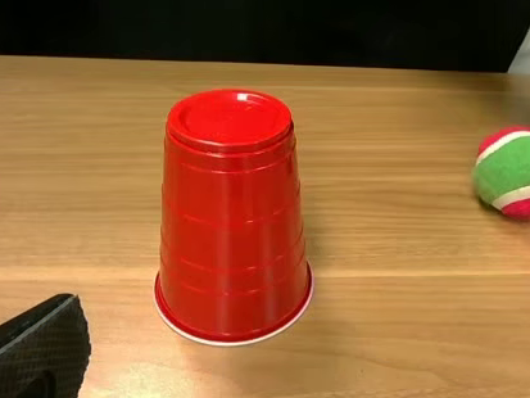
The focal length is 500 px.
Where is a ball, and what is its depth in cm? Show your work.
Pixel: (520, 172)
Edge pixels: (519, 127), (519, 218)
Size in the image = 218 - 127 = 91 px
True size ~ 6.6 cm
Depth = focal length * true size / size in the image = 500 * 6.6 / 91 = 36.3 cm
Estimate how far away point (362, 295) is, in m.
0.30
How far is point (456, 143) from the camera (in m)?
0.47
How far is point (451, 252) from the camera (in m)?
0.34
